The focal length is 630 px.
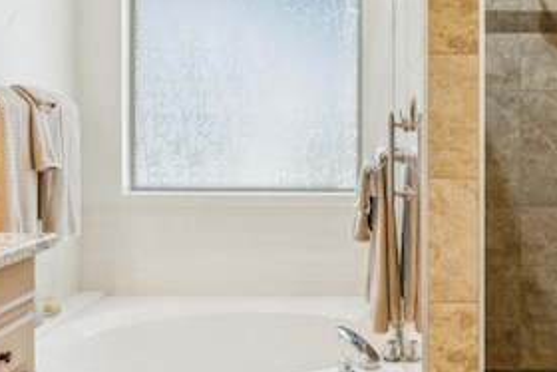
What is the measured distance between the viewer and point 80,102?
118 inches

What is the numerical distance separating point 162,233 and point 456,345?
183 centimetres

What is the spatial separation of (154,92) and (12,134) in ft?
2.77

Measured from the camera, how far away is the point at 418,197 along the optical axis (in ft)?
4.98

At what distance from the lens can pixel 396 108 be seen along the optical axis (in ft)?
7.02

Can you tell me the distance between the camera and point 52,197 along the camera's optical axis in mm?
2492

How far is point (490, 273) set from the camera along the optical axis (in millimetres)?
1414

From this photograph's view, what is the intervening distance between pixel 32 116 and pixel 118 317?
3.00ft

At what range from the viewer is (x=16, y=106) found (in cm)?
229

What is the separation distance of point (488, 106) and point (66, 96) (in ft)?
6.64

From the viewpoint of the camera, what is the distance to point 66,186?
255cm

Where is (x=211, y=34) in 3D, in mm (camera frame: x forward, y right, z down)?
(2946, -303, -714)

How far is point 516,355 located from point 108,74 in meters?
2.19

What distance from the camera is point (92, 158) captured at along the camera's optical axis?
2992 mm

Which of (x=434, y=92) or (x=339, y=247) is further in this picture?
(x=339, y=247)

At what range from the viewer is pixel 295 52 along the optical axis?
290cm

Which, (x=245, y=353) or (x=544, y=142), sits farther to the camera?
(x=245, y=353)

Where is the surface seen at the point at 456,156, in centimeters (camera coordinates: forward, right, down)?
(134, 39, -7)

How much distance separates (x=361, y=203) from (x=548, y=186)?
28.4 inches

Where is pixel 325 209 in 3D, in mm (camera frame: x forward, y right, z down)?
(2850, 222, 103)

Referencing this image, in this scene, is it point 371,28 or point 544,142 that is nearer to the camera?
point 544,142
